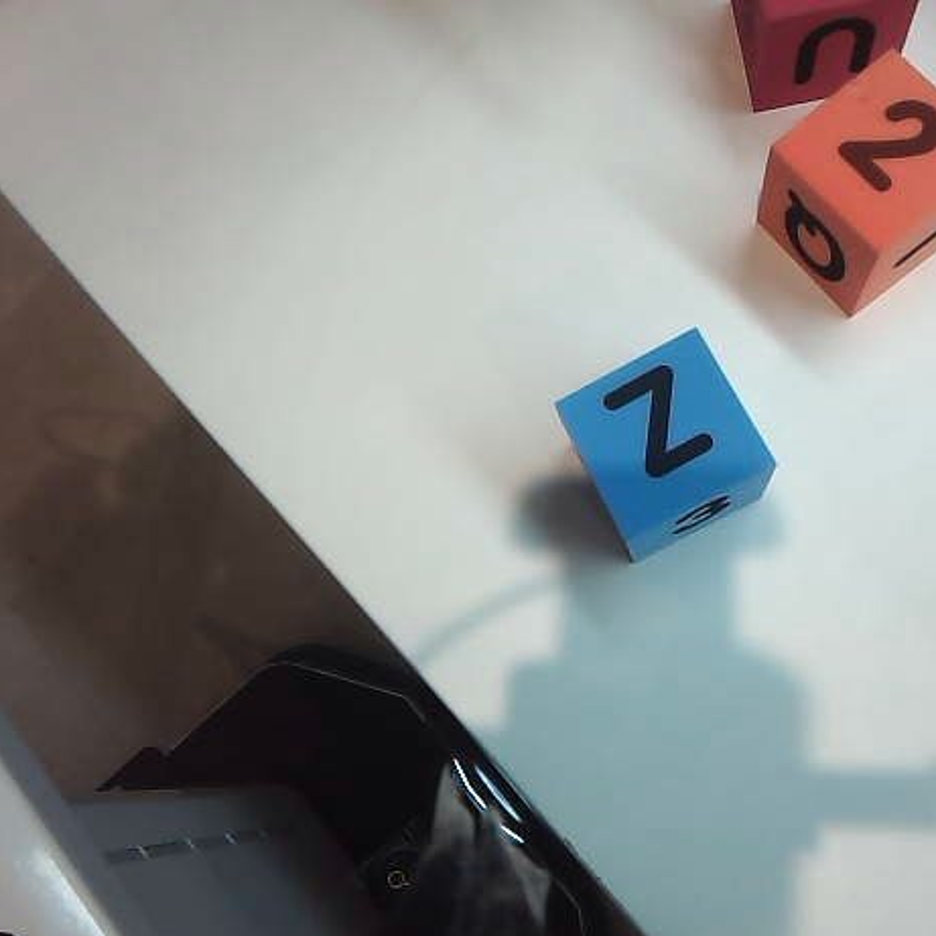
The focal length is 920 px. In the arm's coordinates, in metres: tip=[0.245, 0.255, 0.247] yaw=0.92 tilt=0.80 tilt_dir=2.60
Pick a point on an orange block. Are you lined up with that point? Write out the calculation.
Orange block: at (880, 181)
Spot straight below the gripper: (612, 757)
Error right in the picture ≈ 0.084 m
Error up in the picture ≈ 0.175 m
Picture right, in the arm's axes = (cos(yaw), sin(yaw)) = (cos(0.92), sin(0.92)) = (0.606, 0.796)
Picture up, in the arm's axes = (-sin(yaw), cos(yaw)) = (-0.796, 0.606)
Move = error right × picture right + error up × picture up = 0.084 × (0.606, 0.796) + 0.175 × (-0.796, 0.606) = (-0.088, 0.173) m
New position = tip + move = (0.245, 0.255) + (-0.088, 0.173) = (0.157, 0.428) m
Length of the move = √((-0.088)² + 0.173²) = 0.194 m
Lined up (within 0.02 m)? 0.194 ≥ 0.02, so no
